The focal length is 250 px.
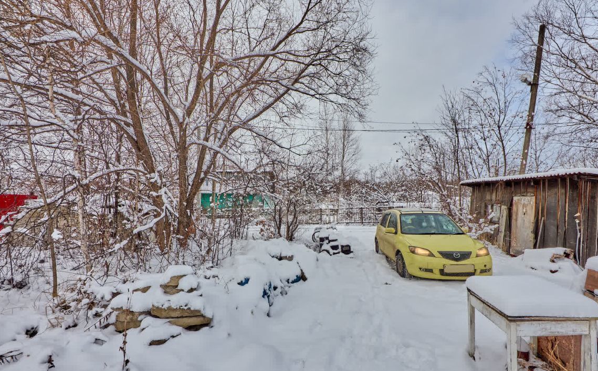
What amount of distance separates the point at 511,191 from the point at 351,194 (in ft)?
47.5

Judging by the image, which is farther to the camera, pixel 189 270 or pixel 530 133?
pixel 530 133

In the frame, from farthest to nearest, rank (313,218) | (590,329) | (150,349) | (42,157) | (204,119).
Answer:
(313,218) → (204,119) → (42,157) → (150,349) → (590,329)

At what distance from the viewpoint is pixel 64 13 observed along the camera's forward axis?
11.8 feet

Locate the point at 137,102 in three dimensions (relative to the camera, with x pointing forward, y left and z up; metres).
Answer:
(4.85, 3.08, 1.58)

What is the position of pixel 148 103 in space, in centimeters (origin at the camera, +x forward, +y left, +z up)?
(535, 317, 173)

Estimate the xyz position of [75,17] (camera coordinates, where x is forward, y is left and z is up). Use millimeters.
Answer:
(3828, 3308, 2486)

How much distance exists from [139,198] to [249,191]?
2.15 m

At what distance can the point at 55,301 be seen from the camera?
311 centimetres

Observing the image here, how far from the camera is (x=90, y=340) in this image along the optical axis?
2509 mm

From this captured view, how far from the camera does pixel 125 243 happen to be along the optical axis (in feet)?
11.2

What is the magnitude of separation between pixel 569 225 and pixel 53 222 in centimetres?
1107

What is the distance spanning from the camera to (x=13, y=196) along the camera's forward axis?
13.8ft

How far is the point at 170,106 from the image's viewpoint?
15.3 ft

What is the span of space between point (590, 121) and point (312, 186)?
41.8 ft

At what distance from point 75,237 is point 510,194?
1178cm

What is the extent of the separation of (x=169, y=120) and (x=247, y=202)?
2436mm

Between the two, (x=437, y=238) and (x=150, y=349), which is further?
(x=437, y=238)

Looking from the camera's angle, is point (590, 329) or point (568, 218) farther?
point (568, 218)

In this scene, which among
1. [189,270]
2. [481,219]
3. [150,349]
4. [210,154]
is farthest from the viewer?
[481,219]

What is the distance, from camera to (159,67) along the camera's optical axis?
5.14 meters

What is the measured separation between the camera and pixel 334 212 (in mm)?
17706

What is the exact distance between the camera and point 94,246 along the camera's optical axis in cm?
394
